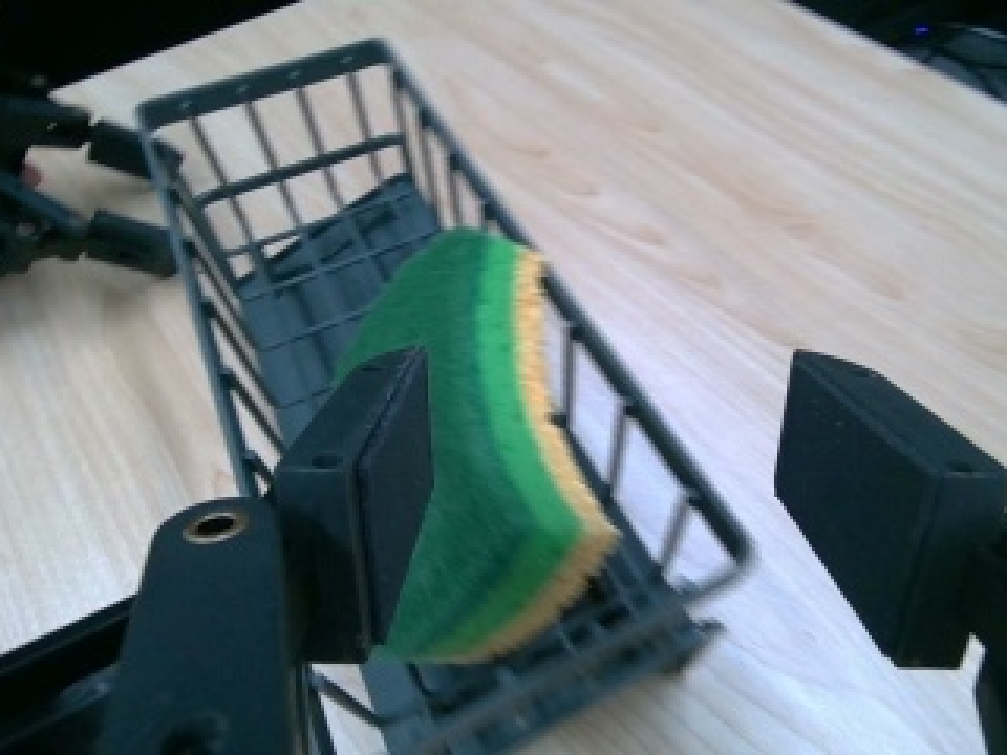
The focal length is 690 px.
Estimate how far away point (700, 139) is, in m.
0.384
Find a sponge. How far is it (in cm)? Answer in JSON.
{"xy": [492, 438], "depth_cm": 14.2}
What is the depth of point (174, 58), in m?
0.442
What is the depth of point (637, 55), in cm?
43.5
